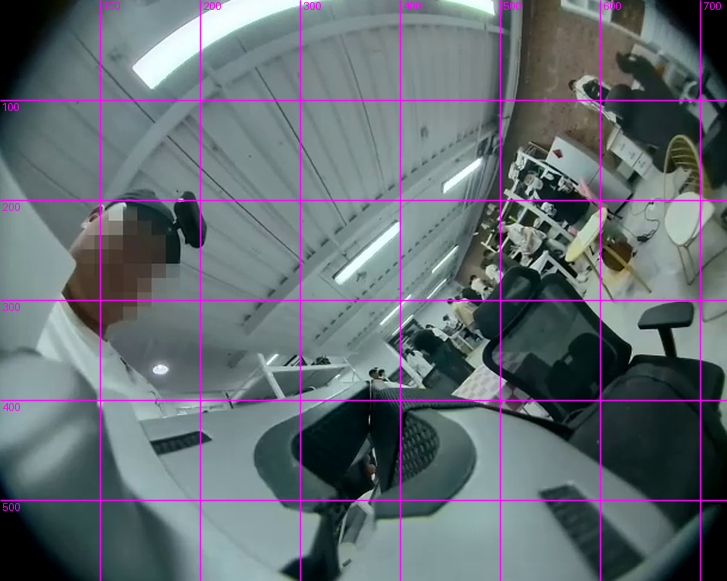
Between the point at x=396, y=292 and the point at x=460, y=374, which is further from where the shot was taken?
the point at x=396, y=292
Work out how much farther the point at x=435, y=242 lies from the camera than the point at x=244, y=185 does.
2.80 metres
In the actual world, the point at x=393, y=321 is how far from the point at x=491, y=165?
4.55 metres
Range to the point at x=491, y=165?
3.08 metres
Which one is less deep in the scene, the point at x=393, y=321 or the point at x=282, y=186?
the point at x=282, y=186
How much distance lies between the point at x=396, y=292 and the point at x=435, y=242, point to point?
1.55 metres
